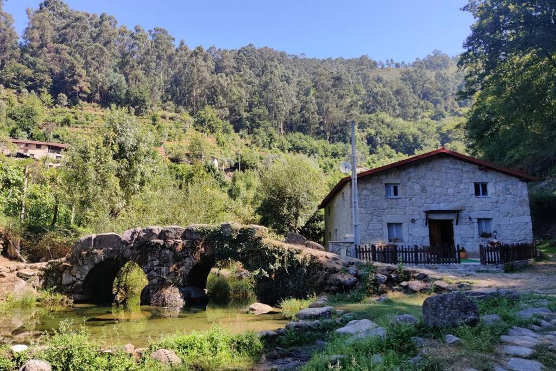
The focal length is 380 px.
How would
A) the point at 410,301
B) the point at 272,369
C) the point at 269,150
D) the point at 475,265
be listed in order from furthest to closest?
1. the point at 269,150
2. the point at 475,265
3. the point at 410,301
4. the point at 272,369

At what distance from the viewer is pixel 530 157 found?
22062 millimetres

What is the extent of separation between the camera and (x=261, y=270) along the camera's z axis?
44.0 ft

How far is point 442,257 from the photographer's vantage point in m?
15.6

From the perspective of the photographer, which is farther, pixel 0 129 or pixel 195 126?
pixel 195 126

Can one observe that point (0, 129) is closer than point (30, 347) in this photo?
No

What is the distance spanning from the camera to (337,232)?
2327cm

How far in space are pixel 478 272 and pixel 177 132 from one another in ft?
199

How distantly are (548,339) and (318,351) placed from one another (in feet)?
10.8

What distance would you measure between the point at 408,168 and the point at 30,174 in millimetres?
22534

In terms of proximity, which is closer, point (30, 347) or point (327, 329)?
point (30, 347)

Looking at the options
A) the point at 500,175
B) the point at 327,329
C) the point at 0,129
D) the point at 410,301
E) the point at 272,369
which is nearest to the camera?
the point at 272,369

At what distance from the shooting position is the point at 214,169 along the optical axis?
5112 cm

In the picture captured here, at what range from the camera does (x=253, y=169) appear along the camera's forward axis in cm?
5625

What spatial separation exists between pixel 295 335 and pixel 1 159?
23.6 metres

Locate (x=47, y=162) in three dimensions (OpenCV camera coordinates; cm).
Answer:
(-1652, -167, 2733)

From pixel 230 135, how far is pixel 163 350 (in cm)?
6783

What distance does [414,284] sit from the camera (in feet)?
35.5

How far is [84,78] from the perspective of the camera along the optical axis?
78125 mm

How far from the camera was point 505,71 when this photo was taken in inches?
882

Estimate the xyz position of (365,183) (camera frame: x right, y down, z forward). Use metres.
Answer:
(4.42, -0.08, 19.22)

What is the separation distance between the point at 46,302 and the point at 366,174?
1478 cm

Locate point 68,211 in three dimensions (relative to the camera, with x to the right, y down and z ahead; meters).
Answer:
(-13.13, 1.64, 23.92)
